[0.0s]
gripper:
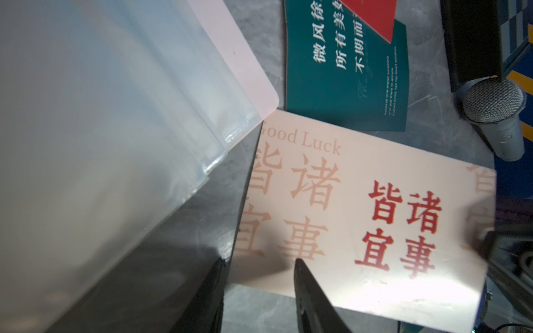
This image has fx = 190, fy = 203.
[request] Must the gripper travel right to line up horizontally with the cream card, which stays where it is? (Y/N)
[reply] Y
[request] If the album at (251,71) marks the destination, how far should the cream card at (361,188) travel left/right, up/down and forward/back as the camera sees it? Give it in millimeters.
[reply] left by 64 millimeters, up by 60 millimeters and back by 8 millimeters
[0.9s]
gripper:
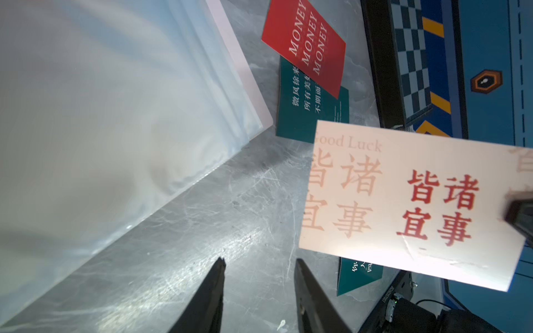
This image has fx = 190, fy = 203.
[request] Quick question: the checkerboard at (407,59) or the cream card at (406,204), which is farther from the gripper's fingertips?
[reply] the checkerboard
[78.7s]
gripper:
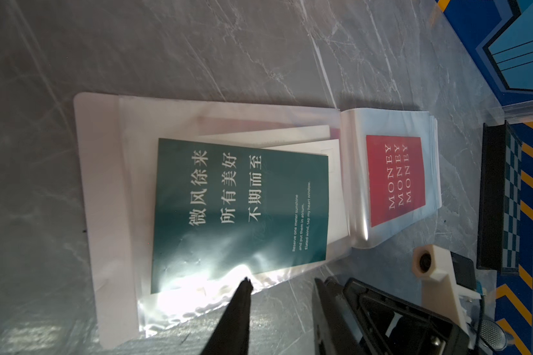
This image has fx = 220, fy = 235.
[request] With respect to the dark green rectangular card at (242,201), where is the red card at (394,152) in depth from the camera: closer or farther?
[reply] farther
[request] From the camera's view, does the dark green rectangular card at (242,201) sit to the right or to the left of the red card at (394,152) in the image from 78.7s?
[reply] left
